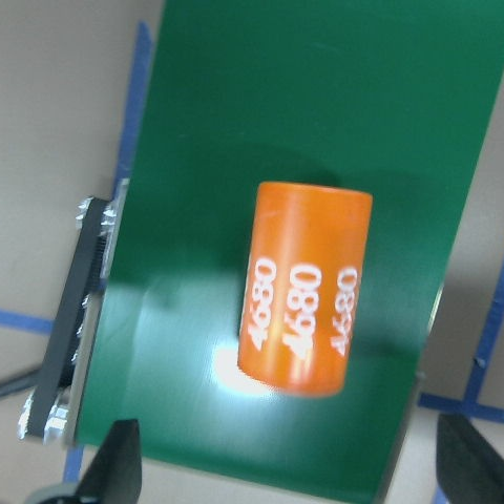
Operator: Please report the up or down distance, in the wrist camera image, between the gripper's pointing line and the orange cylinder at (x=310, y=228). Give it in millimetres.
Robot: 65 millimetres up
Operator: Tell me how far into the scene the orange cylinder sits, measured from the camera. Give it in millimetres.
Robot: 173 millimetres
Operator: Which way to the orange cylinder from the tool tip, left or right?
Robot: right
